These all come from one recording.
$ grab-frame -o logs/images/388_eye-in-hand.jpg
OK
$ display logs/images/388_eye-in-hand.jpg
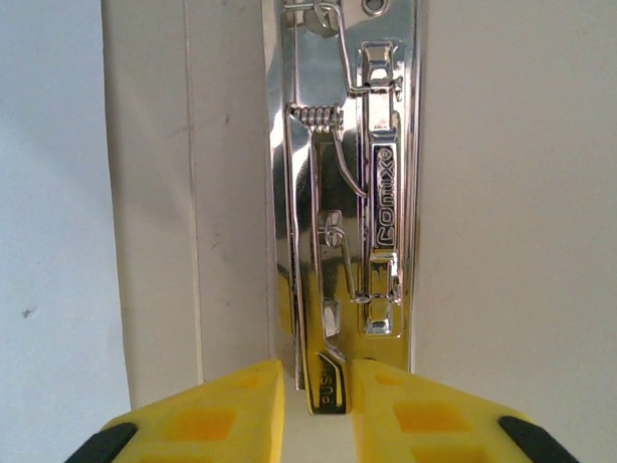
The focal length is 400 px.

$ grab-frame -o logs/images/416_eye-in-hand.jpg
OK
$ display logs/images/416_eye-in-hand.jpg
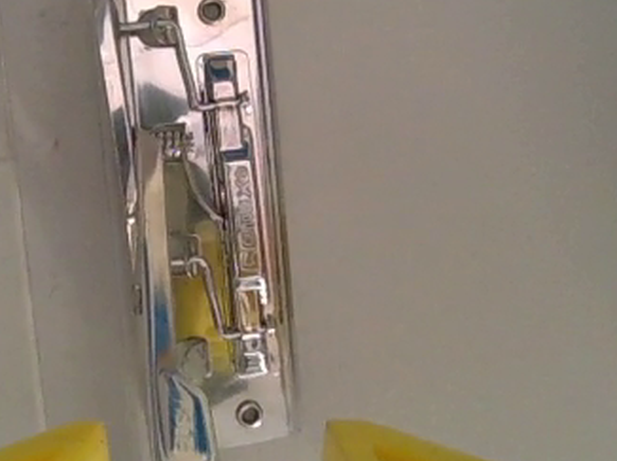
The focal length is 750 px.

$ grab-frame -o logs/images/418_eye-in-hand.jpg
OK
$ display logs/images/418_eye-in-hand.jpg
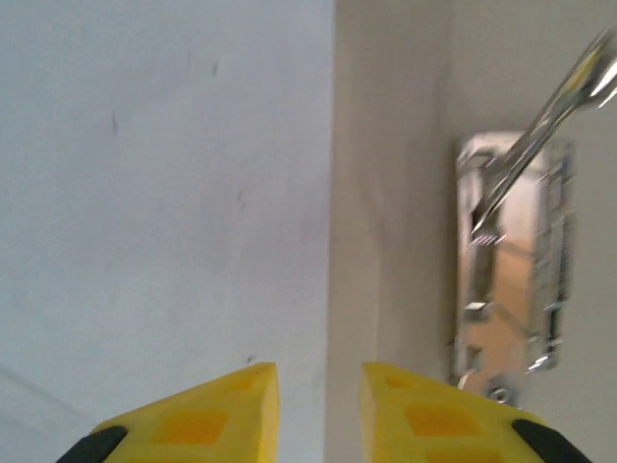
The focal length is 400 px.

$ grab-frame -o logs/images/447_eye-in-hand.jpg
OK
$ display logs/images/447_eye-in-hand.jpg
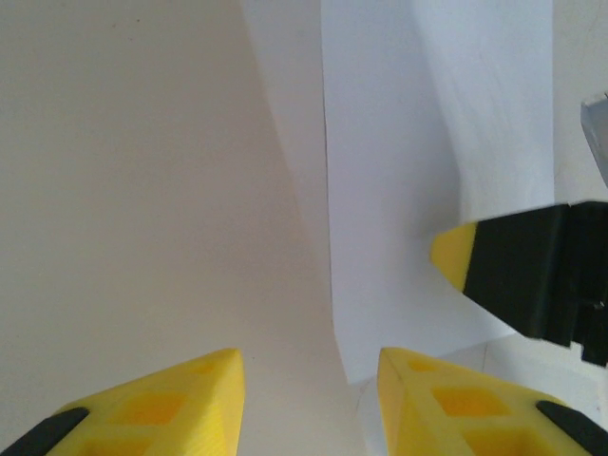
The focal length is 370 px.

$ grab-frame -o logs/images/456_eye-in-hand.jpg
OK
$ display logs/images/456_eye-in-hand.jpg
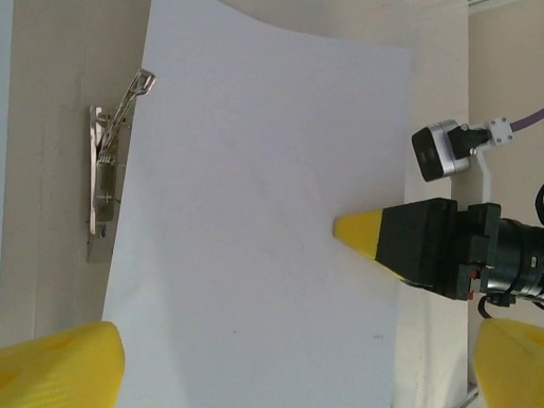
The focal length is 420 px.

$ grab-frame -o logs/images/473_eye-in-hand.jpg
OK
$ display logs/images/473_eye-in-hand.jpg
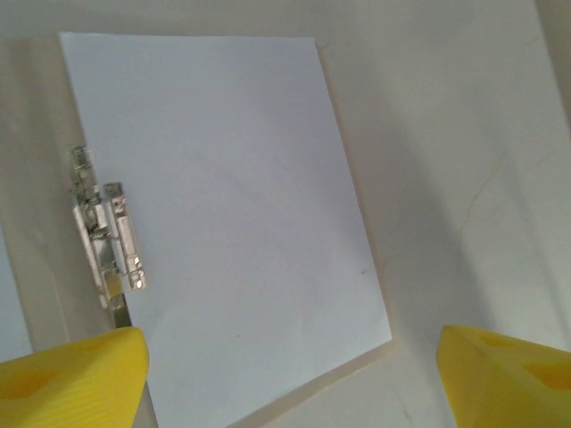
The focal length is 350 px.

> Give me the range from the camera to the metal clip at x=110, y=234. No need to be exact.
~23 cm
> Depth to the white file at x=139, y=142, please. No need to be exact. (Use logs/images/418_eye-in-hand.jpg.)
~13 cm
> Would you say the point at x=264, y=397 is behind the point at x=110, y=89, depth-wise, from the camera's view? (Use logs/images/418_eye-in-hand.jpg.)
No
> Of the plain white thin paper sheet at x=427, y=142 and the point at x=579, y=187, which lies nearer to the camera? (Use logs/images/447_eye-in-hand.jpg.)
The plain white thin paper sheet at x=427, y=142
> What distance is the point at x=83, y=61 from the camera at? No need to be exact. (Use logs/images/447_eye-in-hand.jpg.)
~14 cm
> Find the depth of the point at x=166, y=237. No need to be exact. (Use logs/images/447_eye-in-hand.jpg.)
~16 cm
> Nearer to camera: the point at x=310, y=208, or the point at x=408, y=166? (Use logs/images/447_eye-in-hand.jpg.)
The point at x=310, y=208
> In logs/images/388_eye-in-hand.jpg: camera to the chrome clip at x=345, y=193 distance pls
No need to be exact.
~9 cm
